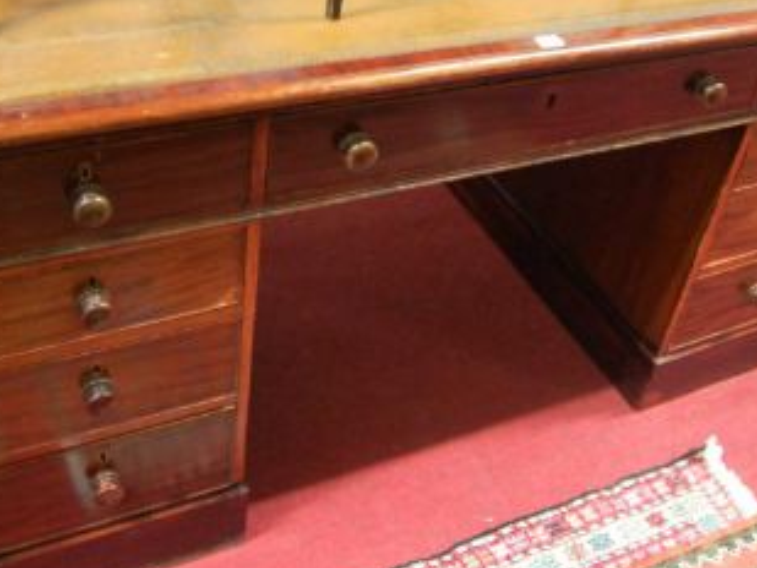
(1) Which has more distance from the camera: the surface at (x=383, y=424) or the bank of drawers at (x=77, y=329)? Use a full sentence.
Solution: Between the bank of drawers at (x=77, y=329) and the surface at (x=383, y=424), the object deeper in the scene is the surface at (x=383, y=424).
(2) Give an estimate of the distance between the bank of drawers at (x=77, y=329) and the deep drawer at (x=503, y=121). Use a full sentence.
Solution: The segment joining the bank of drawers at (x=77, y=329) and the deep drawer at (x=503, y=121) has a length of 0.67 m.
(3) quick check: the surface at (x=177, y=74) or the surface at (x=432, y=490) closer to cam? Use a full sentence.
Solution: Of the surface at (x=177, y=74) and the surface at (x=432, y=490), nearest the camera position is the surface at (x=177, y=74).
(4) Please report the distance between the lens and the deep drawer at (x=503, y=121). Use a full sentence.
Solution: The z-distance from the camera to the deep drawer at (x=503, y=121) is 2.21 m.
